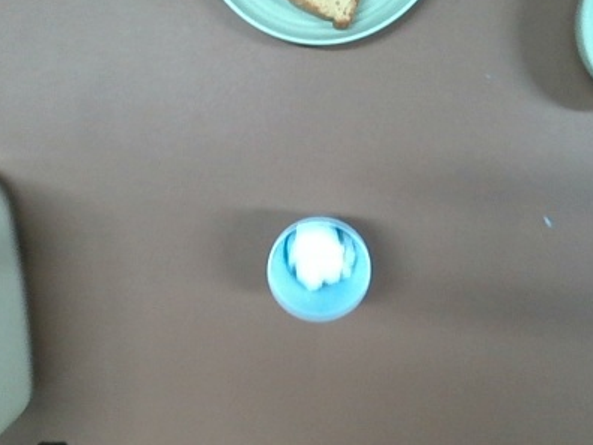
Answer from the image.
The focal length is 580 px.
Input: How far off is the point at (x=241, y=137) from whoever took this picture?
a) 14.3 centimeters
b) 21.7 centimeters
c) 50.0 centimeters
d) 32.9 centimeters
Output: c
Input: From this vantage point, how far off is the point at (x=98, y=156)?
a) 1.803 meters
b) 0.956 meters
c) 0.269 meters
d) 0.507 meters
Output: d
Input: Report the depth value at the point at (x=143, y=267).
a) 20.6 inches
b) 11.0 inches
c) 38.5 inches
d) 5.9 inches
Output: a
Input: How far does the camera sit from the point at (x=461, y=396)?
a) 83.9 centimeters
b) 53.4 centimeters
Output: b
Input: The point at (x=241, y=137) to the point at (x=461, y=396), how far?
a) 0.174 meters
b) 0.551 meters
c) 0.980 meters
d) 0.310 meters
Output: d
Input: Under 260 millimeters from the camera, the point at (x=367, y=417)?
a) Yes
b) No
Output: b
